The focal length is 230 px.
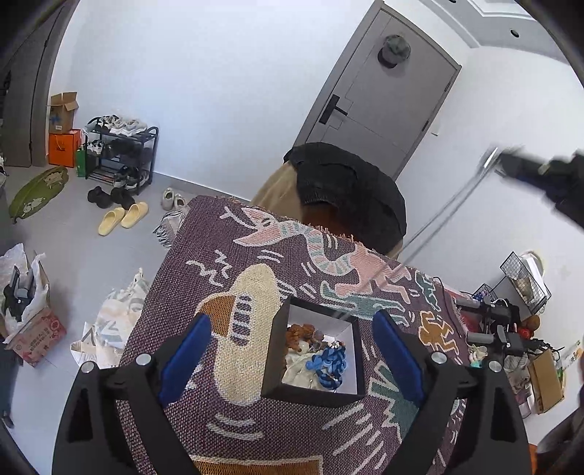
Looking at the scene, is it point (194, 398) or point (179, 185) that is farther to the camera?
point (179, 185)

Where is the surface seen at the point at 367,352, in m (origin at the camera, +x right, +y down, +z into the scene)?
(0.122, 0.166, 0.324)

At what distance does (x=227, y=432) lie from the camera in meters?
0.17

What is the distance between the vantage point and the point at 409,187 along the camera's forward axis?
1512 millimetres

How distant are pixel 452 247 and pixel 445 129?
3.009 feet

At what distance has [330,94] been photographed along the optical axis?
1260 millimetres

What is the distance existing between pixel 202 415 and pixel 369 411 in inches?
8.66

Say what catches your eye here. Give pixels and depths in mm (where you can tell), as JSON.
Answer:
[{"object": "shoe rack", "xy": [121, 157], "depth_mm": 1203}, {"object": "chain", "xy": [438, 216]}, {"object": "patterned purple cloth", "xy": [219, 241], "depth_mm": 368}, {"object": "grey door", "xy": [380, 95], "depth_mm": 1246}, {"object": "black garment", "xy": [350, 194], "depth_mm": 661}, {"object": "wire basket", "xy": [526, 278]}]

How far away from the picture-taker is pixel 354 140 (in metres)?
1.49

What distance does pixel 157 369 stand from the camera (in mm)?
64

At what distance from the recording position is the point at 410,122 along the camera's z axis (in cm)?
136.8

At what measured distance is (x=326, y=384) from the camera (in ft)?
0.72

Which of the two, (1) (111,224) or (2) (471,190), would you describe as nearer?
(2) (471,190)

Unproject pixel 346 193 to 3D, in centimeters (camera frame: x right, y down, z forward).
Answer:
(16.1, -16.9, 64.0)

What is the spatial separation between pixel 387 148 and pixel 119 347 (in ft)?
6.25

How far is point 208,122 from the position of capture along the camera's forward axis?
1.34m

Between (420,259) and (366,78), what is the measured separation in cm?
129.6

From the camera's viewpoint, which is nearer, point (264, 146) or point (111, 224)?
point (111, 224)
